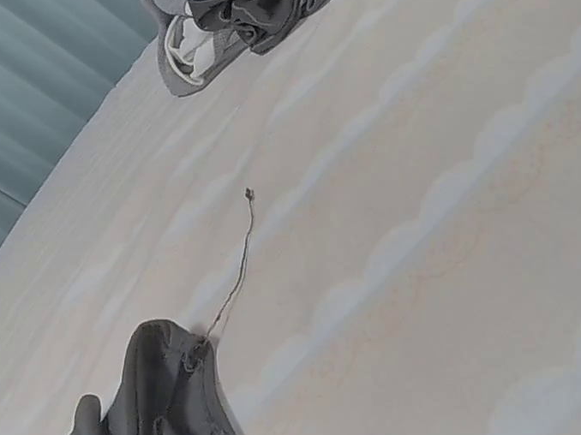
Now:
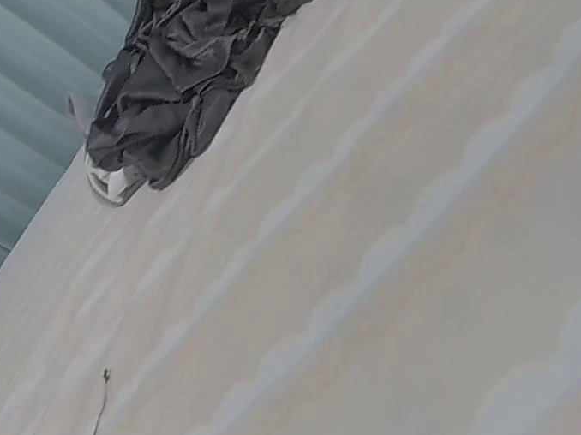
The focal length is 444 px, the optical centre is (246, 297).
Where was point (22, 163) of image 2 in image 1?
[43, 116]
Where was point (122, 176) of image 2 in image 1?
[213, 49]
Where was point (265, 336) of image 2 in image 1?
[515, 71]
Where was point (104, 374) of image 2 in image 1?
[244, 197]
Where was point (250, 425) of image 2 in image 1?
[540, 134]
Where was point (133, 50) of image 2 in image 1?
out of view
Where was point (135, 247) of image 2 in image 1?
[248, 96]
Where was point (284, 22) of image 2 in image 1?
out of view
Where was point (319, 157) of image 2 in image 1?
out of view
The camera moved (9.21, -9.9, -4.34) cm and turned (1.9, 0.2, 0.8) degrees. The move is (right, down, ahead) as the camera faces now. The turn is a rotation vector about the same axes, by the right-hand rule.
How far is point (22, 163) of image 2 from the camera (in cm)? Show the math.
In image 1: (43, 116)
Lens distortion: too large to triangulate
Depth by eye ≈ 153.3 cm
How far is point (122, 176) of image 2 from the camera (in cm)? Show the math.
In image 1: (213, 49)
Lens distortion: too large to triangulate
Depth by eye ≈ 45.3 cm
